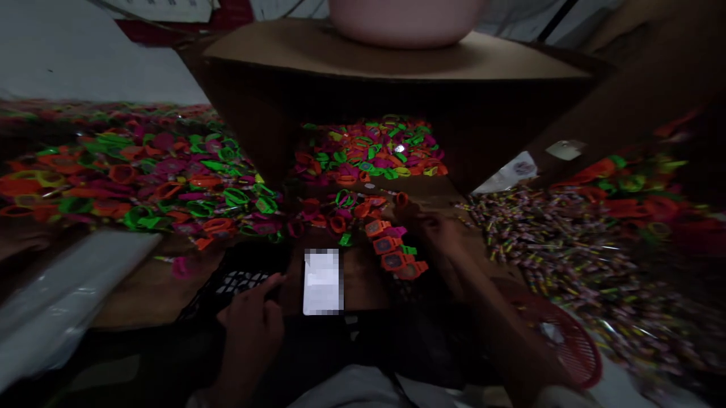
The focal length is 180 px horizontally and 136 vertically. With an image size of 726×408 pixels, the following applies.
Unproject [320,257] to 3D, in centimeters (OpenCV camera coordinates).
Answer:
(-6.9, 13.3, 34.1)

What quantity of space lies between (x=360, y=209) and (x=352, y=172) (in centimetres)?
15.8

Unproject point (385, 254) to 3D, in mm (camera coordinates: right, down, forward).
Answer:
(47, 108, 292)

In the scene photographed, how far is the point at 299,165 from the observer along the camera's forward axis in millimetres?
489

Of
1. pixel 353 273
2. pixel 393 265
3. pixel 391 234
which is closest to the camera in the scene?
pixel 393 265

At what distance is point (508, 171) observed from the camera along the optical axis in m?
0.431

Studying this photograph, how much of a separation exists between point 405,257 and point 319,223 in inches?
7.77

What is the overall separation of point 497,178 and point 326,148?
450 millimetres

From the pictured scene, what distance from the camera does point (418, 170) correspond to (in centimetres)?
54.5

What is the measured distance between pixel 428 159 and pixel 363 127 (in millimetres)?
239

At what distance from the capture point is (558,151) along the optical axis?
394 millimetres

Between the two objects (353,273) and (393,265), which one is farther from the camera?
(353,273)

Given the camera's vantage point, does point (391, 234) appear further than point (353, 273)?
No

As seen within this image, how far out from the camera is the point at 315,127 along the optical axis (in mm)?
517

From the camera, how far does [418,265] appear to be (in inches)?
10.57

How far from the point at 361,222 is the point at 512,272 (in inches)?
13.54

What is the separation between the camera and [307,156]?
1.638 ft

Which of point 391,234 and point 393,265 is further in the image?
point 391,234

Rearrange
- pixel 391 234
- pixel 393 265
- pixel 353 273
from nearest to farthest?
pixel 393 265 → pixel 391 234 → pixel 353 273

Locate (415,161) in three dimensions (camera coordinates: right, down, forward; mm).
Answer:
(179, -178, 551)

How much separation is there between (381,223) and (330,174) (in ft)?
0.858

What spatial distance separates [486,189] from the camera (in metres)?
0.466

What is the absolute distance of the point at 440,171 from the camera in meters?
0.538
